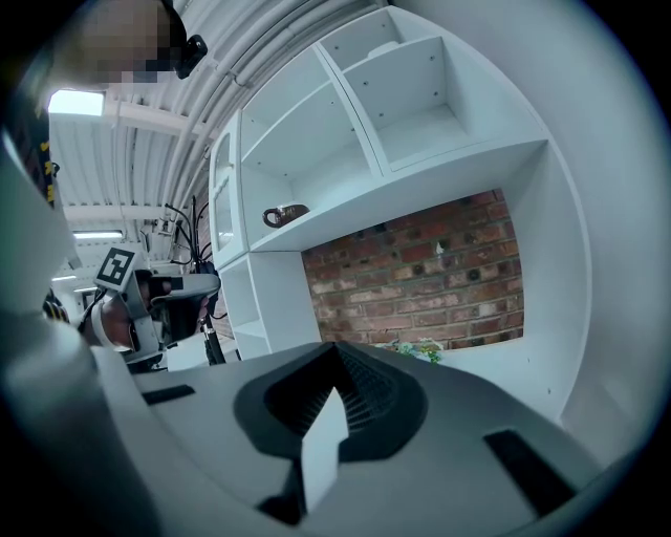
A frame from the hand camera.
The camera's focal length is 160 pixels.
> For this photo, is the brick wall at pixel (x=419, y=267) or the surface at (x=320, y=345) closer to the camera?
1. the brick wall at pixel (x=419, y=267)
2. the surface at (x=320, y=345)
2.
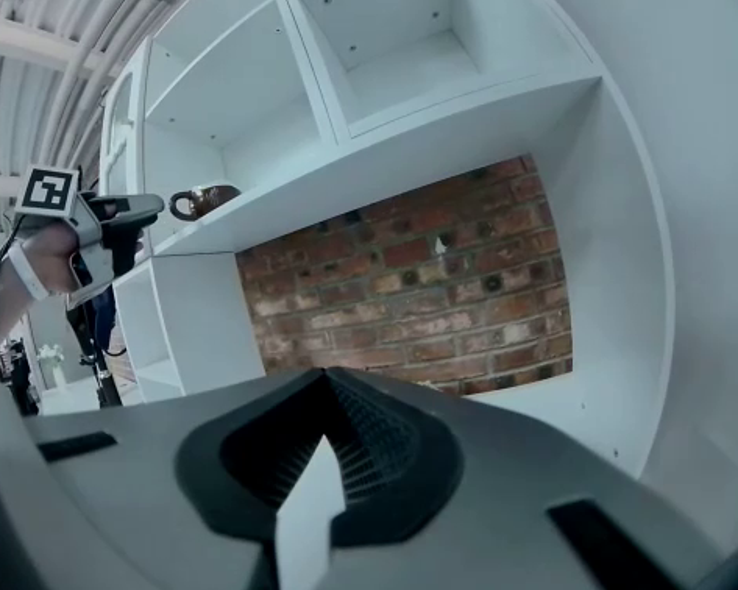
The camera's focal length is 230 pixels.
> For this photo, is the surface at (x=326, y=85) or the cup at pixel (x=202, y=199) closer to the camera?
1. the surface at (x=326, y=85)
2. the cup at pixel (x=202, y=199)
1.
